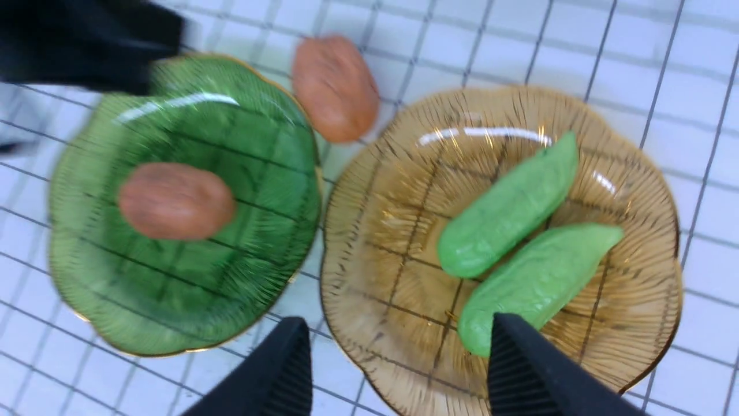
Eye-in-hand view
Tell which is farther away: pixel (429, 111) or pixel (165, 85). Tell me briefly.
That would be pixel (165, 85).

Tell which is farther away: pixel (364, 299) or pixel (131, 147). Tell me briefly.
That would be pixel (131, 147).

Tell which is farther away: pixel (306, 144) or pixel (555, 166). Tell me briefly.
That would be pixel (306, 144).

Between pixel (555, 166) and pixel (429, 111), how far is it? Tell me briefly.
The distance is about 101 mm.

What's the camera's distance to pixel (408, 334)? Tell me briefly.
Looks like 402 mm.

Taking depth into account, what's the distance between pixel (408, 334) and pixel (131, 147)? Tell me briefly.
About 308 mm apart.

